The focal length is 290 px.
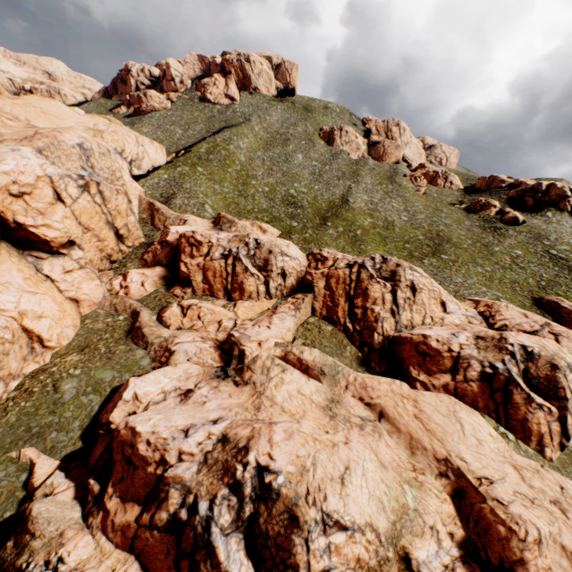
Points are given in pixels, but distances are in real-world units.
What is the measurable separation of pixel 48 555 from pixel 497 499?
25506 millimetres

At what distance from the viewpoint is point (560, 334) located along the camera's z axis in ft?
106

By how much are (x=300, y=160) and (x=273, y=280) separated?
5007 cm

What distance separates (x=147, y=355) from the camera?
28438 millimetres

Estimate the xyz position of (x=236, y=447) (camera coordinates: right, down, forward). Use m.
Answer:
(-2.88, 9.35, 16.58)

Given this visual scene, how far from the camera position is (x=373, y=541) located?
14625 mm

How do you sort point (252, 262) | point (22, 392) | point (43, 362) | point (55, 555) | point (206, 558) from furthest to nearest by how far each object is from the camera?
point (252, 262) > point (43, 362) > point (22, 392) > point (55, 555) > point (206, 558)

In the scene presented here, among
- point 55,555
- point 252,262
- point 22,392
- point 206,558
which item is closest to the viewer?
point 206,558

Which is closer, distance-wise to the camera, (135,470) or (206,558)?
(206,558)

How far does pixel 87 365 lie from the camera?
27.0 m

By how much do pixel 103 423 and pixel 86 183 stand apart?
27.5 m

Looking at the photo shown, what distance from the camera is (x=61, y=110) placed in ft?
152

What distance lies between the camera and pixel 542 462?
22.9 m

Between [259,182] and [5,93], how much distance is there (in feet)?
148

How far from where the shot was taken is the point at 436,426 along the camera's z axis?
73.5 ft

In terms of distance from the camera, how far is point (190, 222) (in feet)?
153

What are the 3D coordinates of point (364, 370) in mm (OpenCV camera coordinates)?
(7985, 8624, 29203)

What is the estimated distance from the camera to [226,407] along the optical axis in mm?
21297

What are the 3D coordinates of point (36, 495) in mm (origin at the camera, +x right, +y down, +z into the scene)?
(-15722, 13191, 18000)

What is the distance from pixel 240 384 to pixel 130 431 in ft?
28.6

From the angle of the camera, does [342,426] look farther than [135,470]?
Yes

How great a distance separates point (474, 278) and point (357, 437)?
36009 mm

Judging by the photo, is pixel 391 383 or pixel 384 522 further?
pixel 391 383
